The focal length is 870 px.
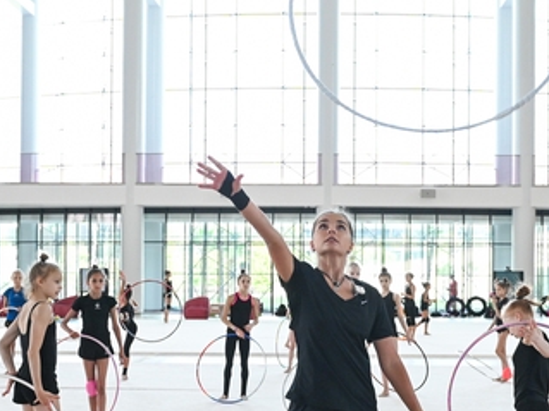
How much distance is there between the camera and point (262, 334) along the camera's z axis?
29446 millimetres

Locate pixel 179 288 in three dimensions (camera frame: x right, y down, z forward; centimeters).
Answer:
(-469, 416, 4364)

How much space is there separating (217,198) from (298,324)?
3468 centimetres

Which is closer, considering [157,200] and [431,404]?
[431,404]

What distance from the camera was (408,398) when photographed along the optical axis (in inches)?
172

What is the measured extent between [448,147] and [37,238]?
20989 mm

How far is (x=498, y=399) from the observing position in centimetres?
1362

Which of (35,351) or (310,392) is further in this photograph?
(35,351)

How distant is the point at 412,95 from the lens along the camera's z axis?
44.4 meters

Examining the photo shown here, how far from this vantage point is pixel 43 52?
47.9m

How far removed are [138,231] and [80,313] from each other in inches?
1045

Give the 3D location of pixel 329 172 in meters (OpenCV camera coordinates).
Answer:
(2.35, -1.35, 36.92)

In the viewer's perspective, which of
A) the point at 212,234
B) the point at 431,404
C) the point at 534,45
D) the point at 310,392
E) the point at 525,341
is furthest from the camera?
the point at 212,234

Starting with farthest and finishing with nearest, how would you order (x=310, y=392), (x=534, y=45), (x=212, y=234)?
(x=212, y=234)
(x=534, y=45)
(x=310, y=392)

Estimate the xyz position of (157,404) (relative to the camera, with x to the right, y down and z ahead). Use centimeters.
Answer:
(-179, 308, 1334)

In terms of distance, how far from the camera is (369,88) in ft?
146

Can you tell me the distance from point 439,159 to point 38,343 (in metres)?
39.0

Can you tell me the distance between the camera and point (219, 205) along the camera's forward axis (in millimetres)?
40330

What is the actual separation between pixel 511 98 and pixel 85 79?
2208 centimetres

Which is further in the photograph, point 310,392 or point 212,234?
point 212,234

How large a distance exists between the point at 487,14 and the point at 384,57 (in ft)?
19.0

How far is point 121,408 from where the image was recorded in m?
13.0

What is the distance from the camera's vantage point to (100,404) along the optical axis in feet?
34.6
